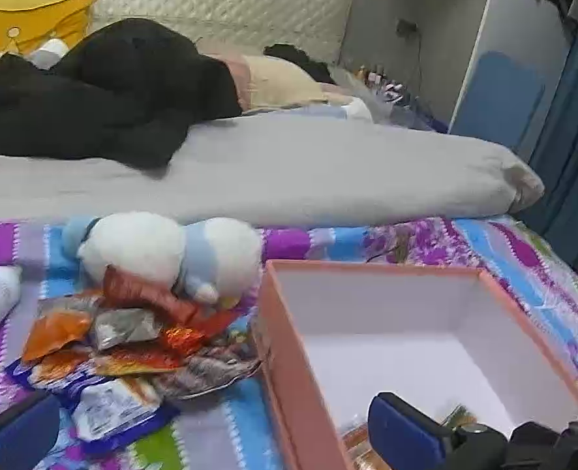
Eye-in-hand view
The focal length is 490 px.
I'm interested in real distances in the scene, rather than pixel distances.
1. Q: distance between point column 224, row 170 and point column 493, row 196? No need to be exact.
675 millimetres
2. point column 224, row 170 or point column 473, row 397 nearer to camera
Point column 473, row 397
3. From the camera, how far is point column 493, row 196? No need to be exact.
1137 millimetres
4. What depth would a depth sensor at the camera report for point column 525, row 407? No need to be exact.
559 millimetres
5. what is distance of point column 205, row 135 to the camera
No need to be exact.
1010 millimetres
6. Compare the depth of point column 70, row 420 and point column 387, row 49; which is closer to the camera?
Point column 70, row 420
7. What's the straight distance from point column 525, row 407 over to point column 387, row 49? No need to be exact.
2056 millimetres
